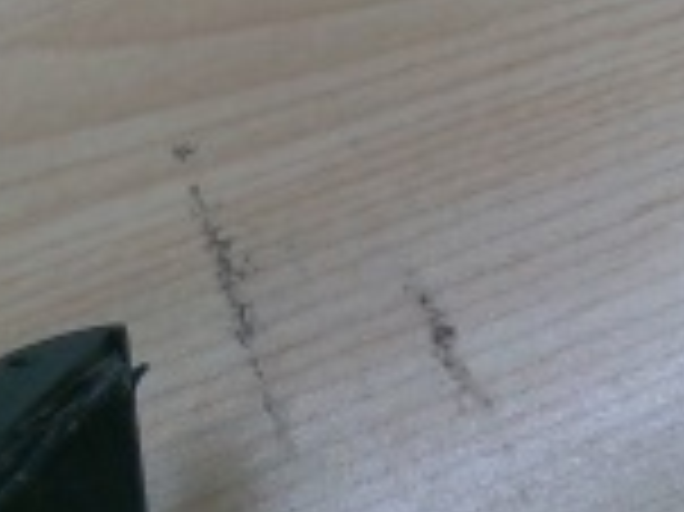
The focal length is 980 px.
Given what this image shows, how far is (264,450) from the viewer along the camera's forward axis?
11.1 centimetres

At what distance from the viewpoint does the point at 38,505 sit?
0.248ft

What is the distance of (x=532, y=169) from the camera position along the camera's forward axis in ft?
0.398

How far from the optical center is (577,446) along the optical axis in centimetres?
10.6

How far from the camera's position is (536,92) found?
0.126 meters

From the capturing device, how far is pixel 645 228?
0.116 metres

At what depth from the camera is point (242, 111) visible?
13.1 cm

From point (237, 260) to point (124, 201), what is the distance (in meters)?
0.017

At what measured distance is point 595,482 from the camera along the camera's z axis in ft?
0.340

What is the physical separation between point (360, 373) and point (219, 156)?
0.115 feet

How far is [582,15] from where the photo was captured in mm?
131

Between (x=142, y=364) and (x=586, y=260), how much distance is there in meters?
0.054

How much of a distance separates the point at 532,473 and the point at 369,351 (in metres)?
0.023

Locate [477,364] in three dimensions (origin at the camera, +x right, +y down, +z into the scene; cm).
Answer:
(1.6, 1.3, 11.1)

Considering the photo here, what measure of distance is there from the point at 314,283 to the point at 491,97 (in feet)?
0.111

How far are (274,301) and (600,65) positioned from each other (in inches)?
2.05

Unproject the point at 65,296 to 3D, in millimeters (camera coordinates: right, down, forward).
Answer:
(-33, 5, 123)

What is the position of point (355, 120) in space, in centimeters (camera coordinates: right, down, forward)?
(0.2, -1.7, 12.8)
